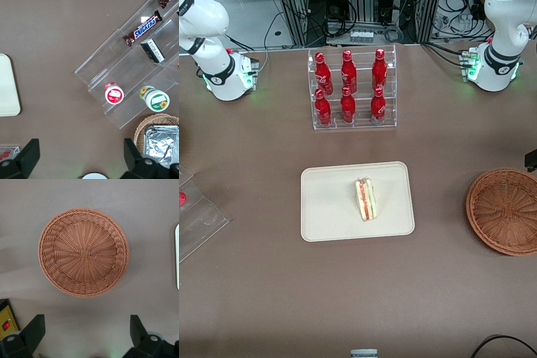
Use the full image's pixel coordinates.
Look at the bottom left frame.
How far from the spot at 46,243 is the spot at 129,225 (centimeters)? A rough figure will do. 28
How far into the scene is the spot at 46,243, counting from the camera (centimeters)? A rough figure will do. 48
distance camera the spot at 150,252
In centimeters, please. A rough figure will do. 49
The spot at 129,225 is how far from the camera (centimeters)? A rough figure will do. 47
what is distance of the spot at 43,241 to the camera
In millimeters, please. 467
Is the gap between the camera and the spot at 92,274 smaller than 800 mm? yes
